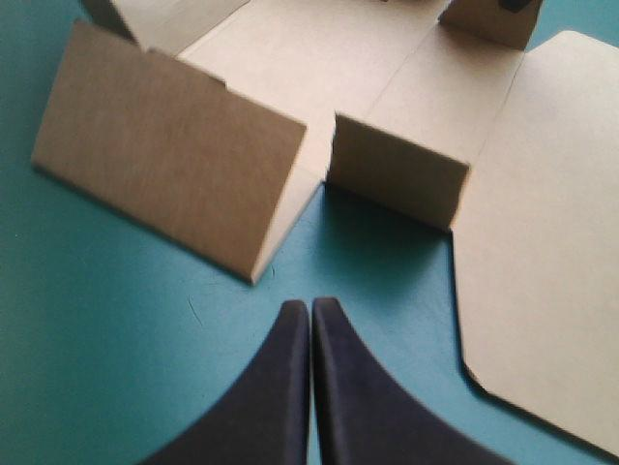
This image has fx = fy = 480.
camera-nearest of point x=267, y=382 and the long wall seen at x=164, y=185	Point x=267, y=382.
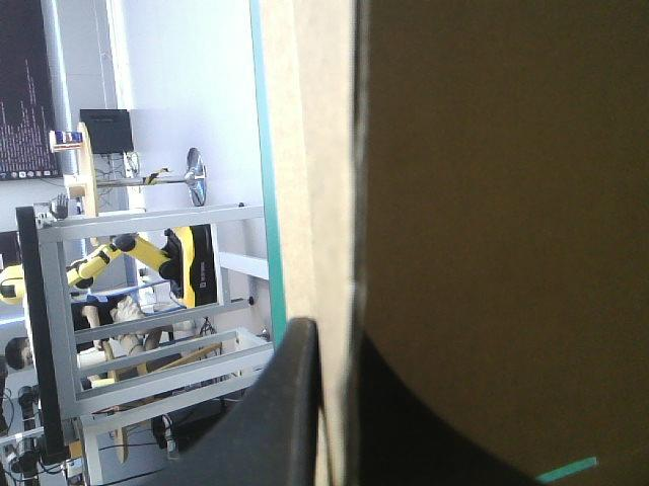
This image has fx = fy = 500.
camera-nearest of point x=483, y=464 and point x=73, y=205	Point x=483, y=464.
